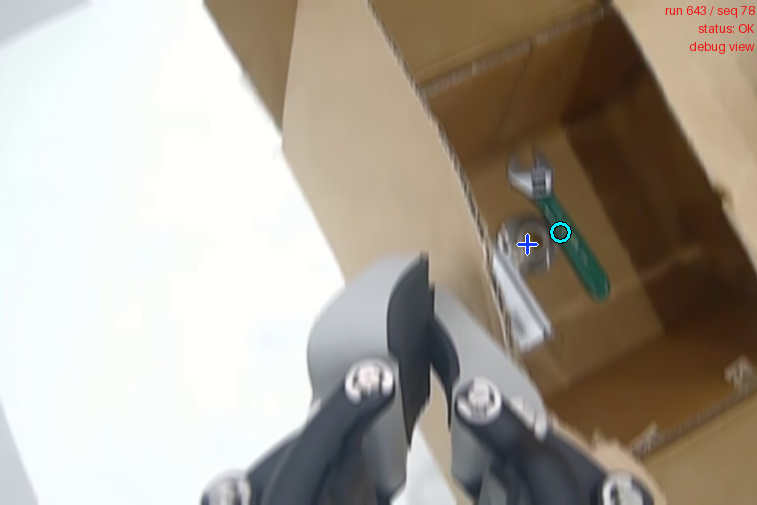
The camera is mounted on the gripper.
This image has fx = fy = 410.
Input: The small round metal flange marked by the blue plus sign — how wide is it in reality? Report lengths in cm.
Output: 4.2 centimeters
